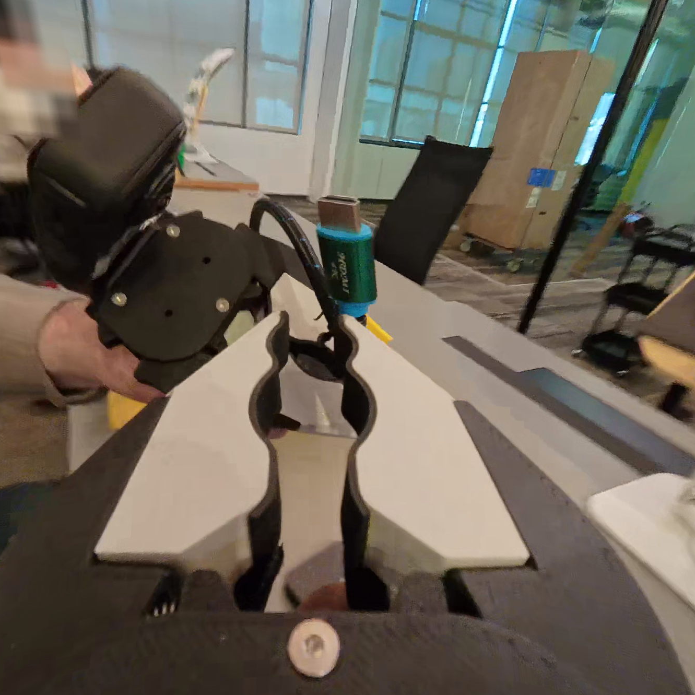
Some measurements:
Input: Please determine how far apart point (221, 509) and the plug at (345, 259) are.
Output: 0.10 metres.
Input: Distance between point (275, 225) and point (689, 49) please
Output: 4.92 metres.
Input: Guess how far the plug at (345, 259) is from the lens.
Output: 0.15 metres.
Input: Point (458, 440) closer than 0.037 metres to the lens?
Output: No.
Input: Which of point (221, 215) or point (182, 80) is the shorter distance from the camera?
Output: Point (221, 215).
